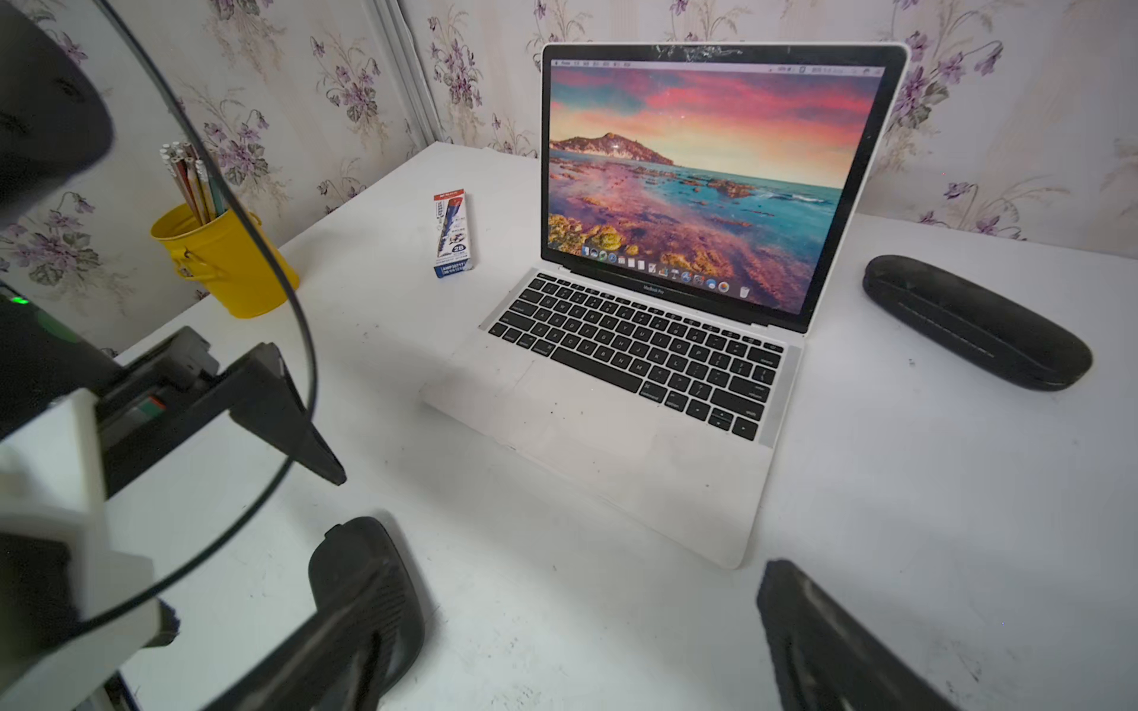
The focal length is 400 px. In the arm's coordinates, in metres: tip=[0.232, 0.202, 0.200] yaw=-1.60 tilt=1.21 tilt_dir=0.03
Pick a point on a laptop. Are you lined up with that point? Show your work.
Laptop: at (626, 368)
Going straight down, the gripper lands at: (619, 678)
Error right in the image: about 0.021 m
Error up in the image: about 0.219 m
Image right, in the arm's axes = (cos(yaw), sin(yaw)) = (cos(-1.60), sin(-1.60)) = (-0.029, -1.000)
Image up, in the arm's axes = (-sin(yaw), cos(yaw)) = (1.000, -0.029)
Move = error right * image right + error up * image up = 0.021 * (-0.029, -1.000) + 0.219 * (1.000, -0.029) = (0.218, -0.027) m
Goal = tip + move = (0.232, 0.202) + (0.218, -0.027) = (0.450, 0.175) m
Distance to move = sqrt(0.218^2 + (-0.027)^2) = 0.220 m
Lined up (within 0.02 m)? 0.220 >= 0.02, so no
